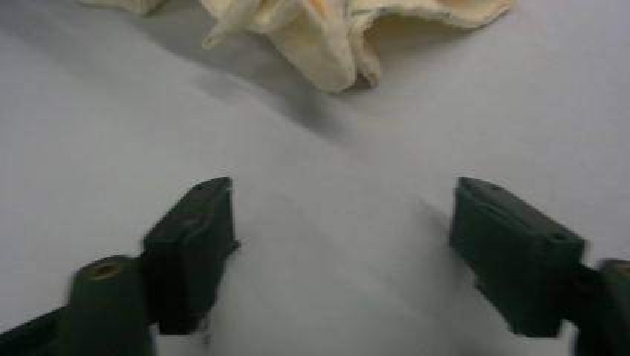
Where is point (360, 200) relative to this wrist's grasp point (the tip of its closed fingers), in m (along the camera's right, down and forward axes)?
(0.008, 0.002, 0.008)

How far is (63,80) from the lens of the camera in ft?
0.478

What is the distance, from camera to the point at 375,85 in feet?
0.473

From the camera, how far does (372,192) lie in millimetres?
122

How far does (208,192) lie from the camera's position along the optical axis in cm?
8.5

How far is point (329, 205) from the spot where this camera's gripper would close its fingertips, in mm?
9

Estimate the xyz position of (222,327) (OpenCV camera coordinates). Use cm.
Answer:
(-2.9, 4.7, 10.1)

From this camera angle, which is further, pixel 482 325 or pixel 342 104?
pixel 342 104

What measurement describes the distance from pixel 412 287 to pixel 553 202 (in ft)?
0.205

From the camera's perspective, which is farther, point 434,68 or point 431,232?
point 434,68

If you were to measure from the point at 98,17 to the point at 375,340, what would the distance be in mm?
197

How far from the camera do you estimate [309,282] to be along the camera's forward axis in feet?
0.353

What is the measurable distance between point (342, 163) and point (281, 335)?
65mm

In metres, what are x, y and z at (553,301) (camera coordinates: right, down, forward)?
(0.046, 0.024, 0.062)

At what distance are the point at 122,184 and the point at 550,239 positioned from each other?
13.4 cm

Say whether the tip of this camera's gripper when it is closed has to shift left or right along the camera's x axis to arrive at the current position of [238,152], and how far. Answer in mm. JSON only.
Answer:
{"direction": "left", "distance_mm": 39}

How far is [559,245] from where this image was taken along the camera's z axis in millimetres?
61

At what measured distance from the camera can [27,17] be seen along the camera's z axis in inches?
6.45

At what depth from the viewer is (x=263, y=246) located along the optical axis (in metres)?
0.112

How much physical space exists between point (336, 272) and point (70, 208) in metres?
0.100

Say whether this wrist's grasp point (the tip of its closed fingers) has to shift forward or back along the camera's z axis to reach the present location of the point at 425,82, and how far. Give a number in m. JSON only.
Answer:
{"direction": "forward", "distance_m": 0.032}

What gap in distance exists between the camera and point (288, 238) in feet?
0.376

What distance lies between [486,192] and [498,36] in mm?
114

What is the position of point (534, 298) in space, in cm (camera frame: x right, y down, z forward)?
(4.3, 2.4, 6.2)

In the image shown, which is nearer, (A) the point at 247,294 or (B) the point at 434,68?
(A) the point at 247,294
